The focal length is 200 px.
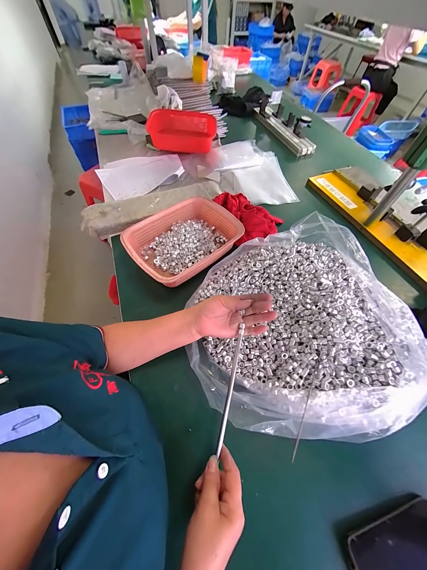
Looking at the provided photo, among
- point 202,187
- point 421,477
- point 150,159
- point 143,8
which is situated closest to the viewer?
point 421,477

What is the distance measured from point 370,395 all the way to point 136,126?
1266 mm

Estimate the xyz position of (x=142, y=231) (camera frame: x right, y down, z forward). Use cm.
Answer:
(-19.7, -14.8, 54.6)

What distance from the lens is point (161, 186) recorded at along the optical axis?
75.8 centimetres

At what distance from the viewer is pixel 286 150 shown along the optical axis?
95.5 centimetres

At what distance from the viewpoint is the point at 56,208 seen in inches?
65.40

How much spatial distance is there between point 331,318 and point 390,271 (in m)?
0.35

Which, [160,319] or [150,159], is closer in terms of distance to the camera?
[160,319]

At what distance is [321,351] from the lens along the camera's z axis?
0.39 metres

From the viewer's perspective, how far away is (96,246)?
1451mm

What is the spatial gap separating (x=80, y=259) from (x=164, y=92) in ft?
3.75

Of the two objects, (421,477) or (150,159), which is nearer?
(421,477)

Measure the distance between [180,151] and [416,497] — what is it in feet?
3.84

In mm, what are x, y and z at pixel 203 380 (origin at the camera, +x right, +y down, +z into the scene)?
(-20, 188, 387)

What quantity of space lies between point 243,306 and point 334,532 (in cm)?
36.4

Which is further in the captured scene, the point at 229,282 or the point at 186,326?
the point at 229,282

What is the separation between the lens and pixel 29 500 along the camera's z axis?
5.72 inches

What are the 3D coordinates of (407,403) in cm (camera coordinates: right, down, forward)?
(31.9, 19.5, 32.4)

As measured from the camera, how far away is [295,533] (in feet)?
0.99

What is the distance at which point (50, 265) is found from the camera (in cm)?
135.1

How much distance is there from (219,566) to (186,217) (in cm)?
67.5

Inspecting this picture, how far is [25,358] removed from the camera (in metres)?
0.20

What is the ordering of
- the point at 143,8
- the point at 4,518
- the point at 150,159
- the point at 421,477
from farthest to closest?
the point at 143,8 → the point at 150,159 → the point at 421,477 → the point at 4,518
